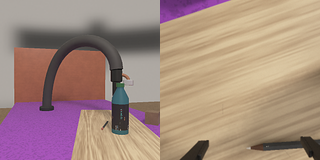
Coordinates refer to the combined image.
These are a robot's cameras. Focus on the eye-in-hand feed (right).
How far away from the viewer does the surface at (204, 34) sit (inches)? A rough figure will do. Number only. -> 6
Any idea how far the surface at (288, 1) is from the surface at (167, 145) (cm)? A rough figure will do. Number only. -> 19
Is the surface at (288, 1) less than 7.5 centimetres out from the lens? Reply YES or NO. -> NO.
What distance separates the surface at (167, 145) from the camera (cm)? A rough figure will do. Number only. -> 18
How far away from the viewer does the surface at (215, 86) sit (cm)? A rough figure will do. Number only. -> 17
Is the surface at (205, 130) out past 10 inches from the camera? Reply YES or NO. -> NO.
